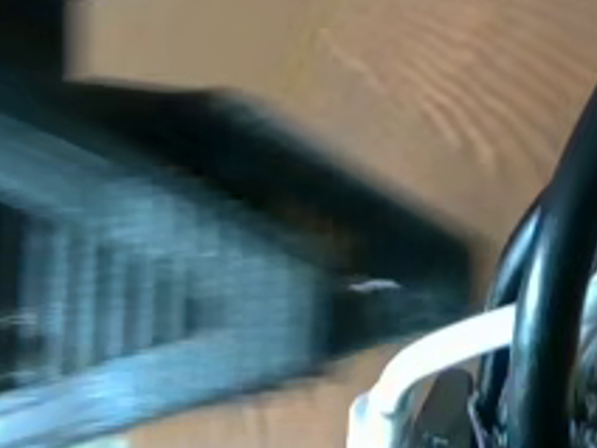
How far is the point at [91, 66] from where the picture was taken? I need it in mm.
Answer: 932
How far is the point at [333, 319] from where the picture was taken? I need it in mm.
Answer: 121
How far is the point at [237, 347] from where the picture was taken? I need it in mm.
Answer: 126
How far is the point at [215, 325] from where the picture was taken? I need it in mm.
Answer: 127
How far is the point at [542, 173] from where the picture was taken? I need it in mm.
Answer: 426
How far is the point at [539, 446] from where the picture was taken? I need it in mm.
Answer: 72
